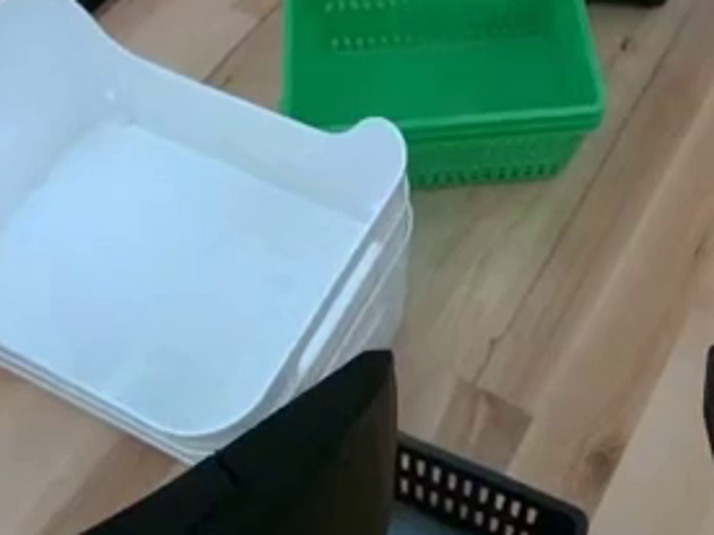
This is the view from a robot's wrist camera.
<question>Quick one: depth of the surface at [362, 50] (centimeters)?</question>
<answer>Approx. 48.6 cm.</answer>
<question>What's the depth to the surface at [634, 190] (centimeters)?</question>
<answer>Approx. 43.7 cm.</answer>
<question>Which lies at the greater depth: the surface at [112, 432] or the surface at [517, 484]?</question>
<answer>The surface at [112, 432].</answer>
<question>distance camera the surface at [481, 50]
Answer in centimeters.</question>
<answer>Approx. 48.2 cm.</answer>
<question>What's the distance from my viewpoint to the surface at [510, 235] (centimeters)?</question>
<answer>Approx. 43.3 cm.</answer>
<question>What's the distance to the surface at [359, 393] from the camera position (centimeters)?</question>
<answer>Approx. 9.2 cm.</answer>
